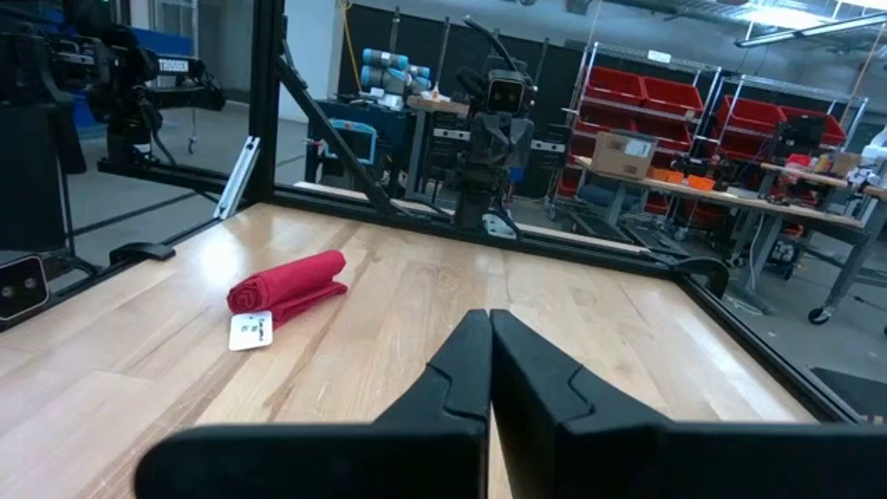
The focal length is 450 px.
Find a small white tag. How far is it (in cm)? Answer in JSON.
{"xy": [251, 325], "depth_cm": 38.6}
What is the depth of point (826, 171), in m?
2.816
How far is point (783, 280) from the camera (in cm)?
322.2
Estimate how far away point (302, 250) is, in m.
0.576
